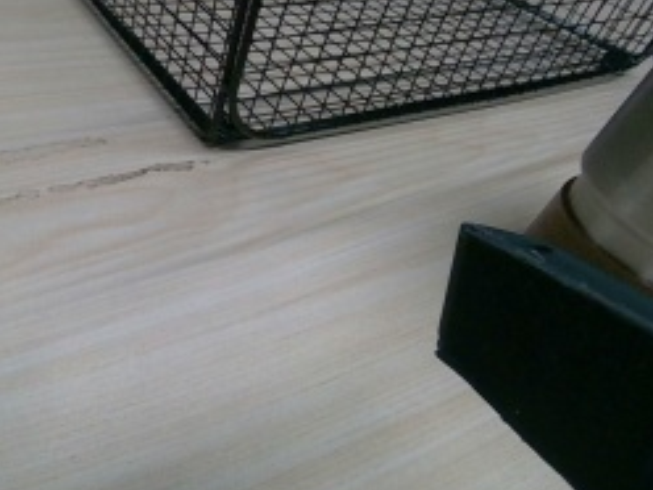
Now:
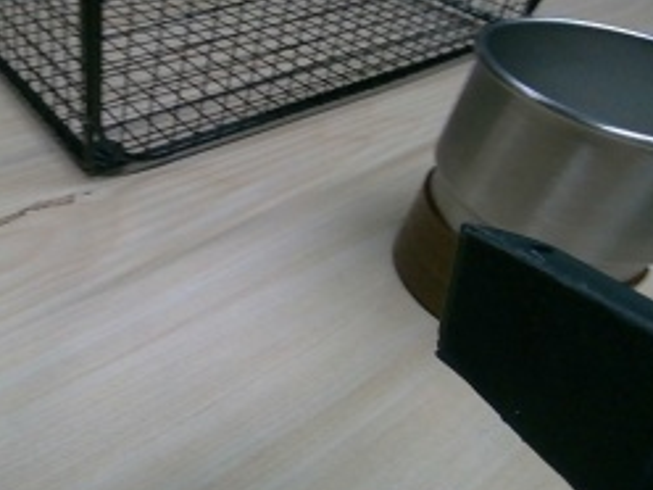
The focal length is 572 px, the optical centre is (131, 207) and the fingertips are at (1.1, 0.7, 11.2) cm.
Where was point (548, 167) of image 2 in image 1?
out of view
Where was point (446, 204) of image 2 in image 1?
[590, 215]
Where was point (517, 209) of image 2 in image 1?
out of view
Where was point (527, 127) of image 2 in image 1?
out of view
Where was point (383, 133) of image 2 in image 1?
[497, 145]
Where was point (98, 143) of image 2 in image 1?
[227, 114]
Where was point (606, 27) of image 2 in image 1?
out of view
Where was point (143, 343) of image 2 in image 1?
[265, 310]
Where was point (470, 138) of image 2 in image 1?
[634, 147]
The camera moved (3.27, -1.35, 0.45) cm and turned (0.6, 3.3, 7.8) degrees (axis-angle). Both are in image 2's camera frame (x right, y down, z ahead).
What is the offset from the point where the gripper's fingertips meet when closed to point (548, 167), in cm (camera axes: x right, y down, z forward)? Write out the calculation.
In image 1: out of view, so can't triangulate
Depth by eye ~ 14.5 cm
Right of the camera = (x - centre x) * depth / focal length = (548 - 131) * 14.5 / 572 = 10.6 cm
Down from the camera = (y - centre y) * depth / focal length = (167 - 207) * 14.5 / 572 = -1.0 cm
From the fingertips = (right, down, depth) - fingertips = (10.6, -1.0, 14.5) - (1.1, 0.7, 11.2) = (9.5, -1.7, 3.3) cm
Between the fingers? no
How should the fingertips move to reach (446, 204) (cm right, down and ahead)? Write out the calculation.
In image 1: (590, 215)
Lens distortion: small
With the camera's turn undone = (590, 215) rotated by (-0.6, -3.3, -7.8) degrees = (536, 163)
Parallax in x = 536 - 446 = 90 px
Pixels from centre = 536 - 131 = 405 px
Depth = (focal length * move right - pixels from centre * move ahead) / parallax = (572 * 3.27 - 405 * 0.45) / 90 = (1870.44 - 182.25) / 90 = 1688.19 / 90 = 18.8 cm
Right of the camera = (x - centre x) * depth / focal length = (446 - 131) * 18.8 / 572 = 10.4 cm
Down from the camera = (y - centre y) * depth / focal length = (204 - 207) * 18.8 / 572 = -0.1 cm
From the fingertips = (right, down, depth) - fingertips = (10.4, -0.1, 18.8) - (1.1, 0.7, 11.2) = (9.3, -0.8, 7.6) cm
Between the fingers? no
